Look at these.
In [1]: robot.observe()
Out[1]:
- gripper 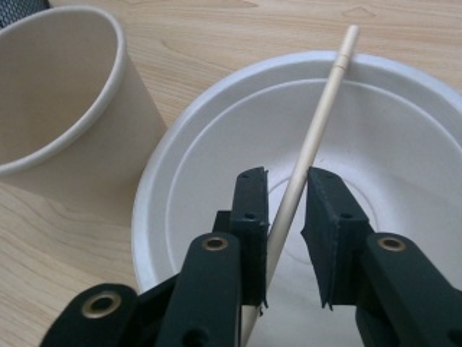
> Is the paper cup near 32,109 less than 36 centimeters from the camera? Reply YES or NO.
YES
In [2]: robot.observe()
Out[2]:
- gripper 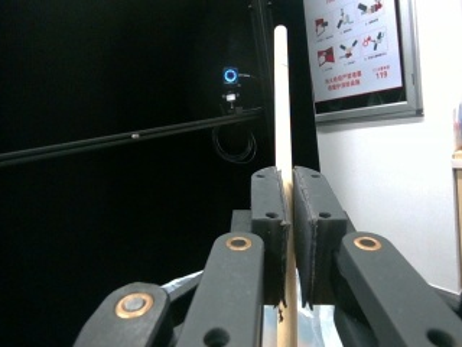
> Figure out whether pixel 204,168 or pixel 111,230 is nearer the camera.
pixel 111,230
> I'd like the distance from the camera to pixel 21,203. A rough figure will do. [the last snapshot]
111 centimeters
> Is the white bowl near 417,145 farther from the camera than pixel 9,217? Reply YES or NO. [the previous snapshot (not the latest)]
NO
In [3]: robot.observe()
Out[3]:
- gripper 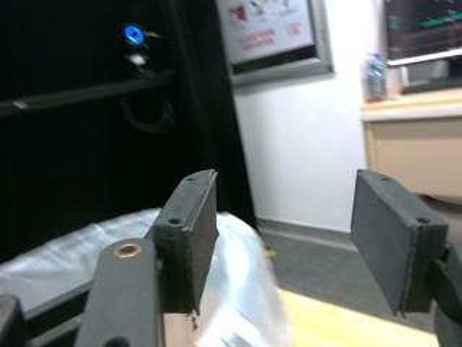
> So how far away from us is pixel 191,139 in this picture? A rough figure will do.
164 centimeters
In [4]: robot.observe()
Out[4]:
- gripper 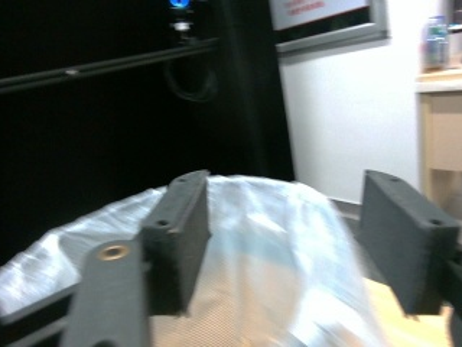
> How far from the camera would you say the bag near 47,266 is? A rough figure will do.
25 centimeters
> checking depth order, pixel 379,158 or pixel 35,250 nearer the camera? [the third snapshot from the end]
pixel 35,250
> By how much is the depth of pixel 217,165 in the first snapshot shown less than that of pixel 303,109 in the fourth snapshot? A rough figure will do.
154 centimeters
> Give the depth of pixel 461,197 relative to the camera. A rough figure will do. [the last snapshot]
161 centimeters
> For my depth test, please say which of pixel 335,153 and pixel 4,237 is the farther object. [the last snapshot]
pixel 335,153
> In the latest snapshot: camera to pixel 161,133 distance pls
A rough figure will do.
141 centimeters
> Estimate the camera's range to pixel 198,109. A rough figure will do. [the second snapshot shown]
145 centimeters
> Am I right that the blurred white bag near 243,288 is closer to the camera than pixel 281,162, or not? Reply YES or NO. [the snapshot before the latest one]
YES
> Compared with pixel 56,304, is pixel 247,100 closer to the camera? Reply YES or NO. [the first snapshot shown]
YES
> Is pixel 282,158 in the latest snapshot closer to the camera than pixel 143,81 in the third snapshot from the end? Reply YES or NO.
NO
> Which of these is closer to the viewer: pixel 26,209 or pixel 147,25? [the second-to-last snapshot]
pixel 26,209
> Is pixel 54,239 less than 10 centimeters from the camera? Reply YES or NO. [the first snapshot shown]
NO
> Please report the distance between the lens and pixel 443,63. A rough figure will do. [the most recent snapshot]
121 centimeters
